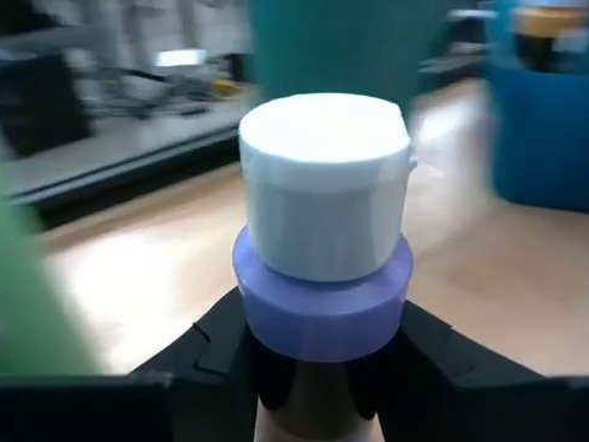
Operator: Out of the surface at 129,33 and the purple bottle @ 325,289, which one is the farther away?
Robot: The farther one is the surface at 129,33.
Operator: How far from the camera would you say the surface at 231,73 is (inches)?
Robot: It's roughly 116.6 in from the lens.
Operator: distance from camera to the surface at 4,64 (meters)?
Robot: Estimated at 1.877 m.
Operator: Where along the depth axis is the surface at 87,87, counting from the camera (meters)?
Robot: That's 2.480 m.
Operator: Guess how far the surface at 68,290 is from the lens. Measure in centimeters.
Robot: Looks like 16.6 cm.
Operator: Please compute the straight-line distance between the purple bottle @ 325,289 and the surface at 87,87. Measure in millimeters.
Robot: About 2895 mm apart.
